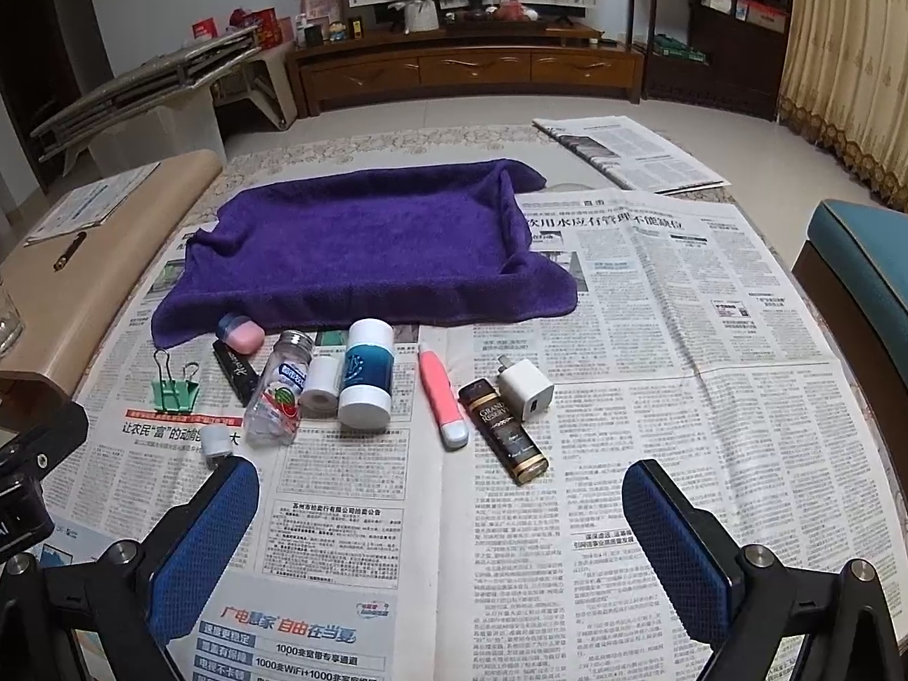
Does the width of the white charger exceed 61 millimetres? Reply YES or NO.
NO
What's the real length of the white charger, longest dimension?
Maybe 43 millimetres.
How far apart are the green binder clip seen at (172, 396) and the white charger seen at (528, 392) in real space, point to point?
My estimate is 291 millimetres.
How far back from the lens is the green binder clip?
I'd estimate 320 millimetres.
